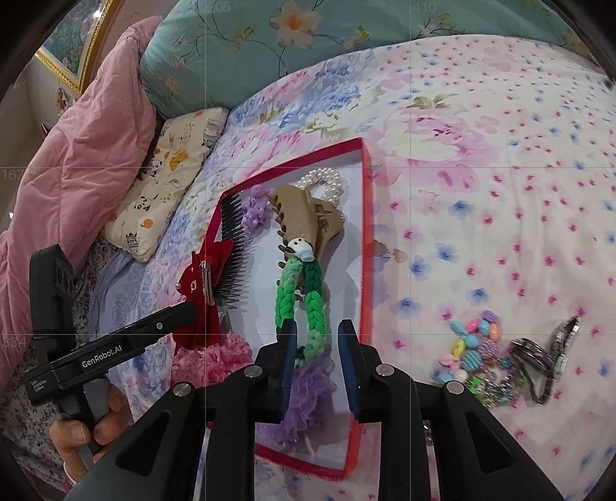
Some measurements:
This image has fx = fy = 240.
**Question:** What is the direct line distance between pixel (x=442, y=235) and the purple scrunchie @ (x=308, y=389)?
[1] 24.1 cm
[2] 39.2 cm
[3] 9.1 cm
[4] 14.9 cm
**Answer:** 4

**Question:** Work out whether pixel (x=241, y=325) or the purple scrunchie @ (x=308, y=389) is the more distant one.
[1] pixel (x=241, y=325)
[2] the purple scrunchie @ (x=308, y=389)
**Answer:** 1

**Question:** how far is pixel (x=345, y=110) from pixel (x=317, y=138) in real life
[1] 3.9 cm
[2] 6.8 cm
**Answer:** 2

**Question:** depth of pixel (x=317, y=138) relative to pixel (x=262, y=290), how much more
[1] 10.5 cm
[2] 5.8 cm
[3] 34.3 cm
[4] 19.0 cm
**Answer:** 2

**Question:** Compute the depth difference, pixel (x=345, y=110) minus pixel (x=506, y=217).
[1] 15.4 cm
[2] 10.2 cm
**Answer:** 1

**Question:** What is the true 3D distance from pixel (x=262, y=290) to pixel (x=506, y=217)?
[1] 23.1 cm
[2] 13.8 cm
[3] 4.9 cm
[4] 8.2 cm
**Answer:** 1

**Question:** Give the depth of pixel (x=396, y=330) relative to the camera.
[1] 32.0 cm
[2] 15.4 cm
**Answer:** 2

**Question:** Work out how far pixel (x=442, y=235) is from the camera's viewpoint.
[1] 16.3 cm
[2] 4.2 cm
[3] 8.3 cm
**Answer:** 1

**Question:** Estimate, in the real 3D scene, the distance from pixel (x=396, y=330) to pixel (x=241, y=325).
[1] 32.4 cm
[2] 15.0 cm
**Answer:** 2

